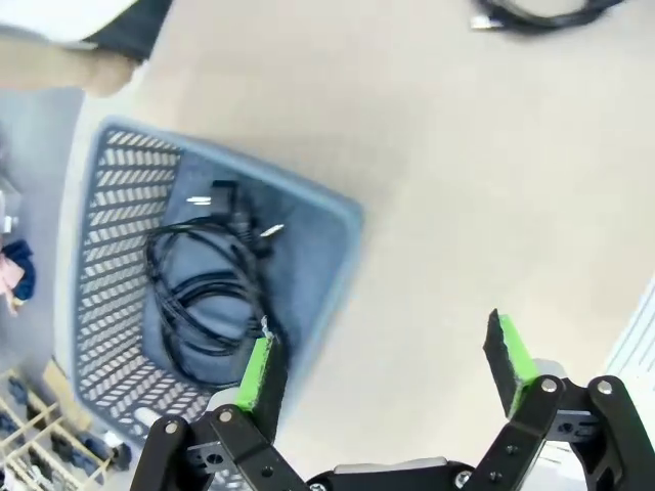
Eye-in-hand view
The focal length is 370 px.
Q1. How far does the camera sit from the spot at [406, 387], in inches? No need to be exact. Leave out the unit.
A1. 14

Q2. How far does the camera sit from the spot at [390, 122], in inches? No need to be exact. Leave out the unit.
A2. 12

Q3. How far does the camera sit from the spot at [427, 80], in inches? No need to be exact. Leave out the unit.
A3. 12

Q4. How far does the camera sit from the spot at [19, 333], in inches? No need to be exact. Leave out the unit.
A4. 77

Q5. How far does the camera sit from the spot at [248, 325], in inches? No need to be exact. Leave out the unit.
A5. 14

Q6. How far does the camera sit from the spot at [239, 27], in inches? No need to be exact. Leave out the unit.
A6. 13

